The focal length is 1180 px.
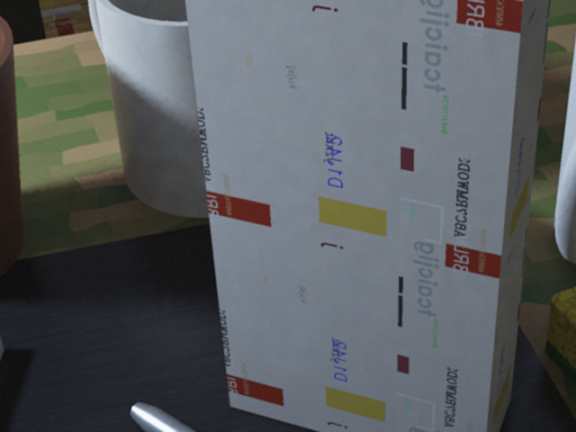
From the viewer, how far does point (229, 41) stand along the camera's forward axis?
315 millimetres

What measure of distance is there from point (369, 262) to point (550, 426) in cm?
10.1

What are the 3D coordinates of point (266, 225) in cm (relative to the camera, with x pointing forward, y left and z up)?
(35.0, 0.6, -0.3)

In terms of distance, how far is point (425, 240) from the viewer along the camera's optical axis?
32.9cm

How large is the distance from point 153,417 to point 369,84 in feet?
0.497

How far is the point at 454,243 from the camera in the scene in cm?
32.6

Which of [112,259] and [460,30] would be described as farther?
[112,259]

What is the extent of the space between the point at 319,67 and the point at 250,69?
21 mm

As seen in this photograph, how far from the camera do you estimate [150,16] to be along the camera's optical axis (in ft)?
1.682

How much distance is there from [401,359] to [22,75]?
0.308 metres

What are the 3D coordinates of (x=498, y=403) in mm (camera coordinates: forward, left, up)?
(378, -67, -60)

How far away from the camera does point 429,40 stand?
290mm

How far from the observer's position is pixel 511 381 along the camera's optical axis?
398 mm

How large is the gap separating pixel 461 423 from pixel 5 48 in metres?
0.209

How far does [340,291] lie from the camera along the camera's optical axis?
1.162 ft

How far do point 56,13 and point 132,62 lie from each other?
7.367 feet

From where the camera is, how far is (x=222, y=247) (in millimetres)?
363

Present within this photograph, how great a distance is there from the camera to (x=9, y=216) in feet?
1.509

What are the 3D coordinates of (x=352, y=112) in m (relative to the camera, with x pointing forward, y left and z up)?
(0.313, -0.017, 0.028)
